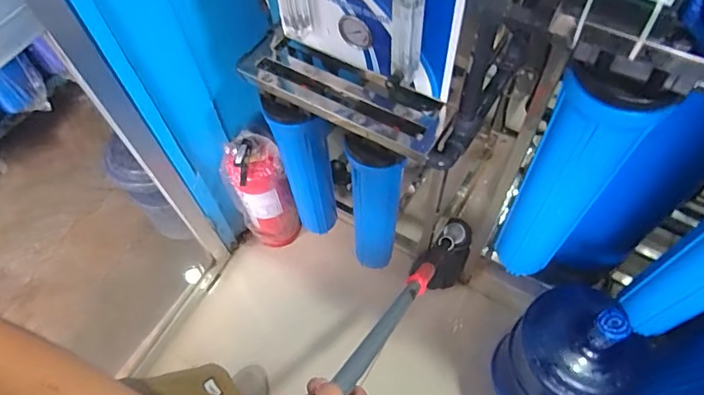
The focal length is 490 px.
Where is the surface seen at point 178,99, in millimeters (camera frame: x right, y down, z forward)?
(-376, -213, 1051)

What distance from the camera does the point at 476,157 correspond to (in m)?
1.603

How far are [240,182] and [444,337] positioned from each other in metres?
0.726

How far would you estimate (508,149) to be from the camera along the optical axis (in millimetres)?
1569

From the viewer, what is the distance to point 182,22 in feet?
3.111

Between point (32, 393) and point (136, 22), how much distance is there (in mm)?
732

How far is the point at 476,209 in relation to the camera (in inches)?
63.03

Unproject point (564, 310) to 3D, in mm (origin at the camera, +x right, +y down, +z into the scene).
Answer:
(437, 232, 998)

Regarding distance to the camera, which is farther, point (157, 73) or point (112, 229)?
point (112, 229)

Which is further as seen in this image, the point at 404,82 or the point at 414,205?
the point at 414,205

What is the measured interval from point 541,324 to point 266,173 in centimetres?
69.7

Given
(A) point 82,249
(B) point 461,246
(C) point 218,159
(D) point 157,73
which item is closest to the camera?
(D) point 157,73

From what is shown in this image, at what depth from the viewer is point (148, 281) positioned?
1520 millimetres

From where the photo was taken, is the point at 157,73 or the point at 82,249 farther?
the point at 82,249

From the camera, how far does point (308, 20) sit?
84.0 cm

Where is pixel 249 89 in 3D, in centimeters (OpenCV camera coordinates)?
(-23.6, -25.1, 112.5)

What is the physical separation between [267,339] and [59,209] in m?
0.792

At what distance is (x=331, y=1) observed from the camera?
793mm

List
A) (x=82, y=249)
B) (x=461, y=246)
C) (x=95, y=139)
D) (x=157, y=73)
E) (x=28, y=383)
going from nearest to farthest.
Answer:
1. (x=28, y=383)
2. (x=157, y=73)
3. (x=461, y=246)
4. (x=82, y=249)
5. (x=95, y=139)

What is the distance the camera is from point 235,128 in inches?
46.40

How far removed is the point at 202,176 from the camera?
118.5 centimetres

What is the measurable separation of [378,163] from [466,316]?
709 millimetres

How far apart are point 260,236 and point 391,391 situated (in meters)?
0.580
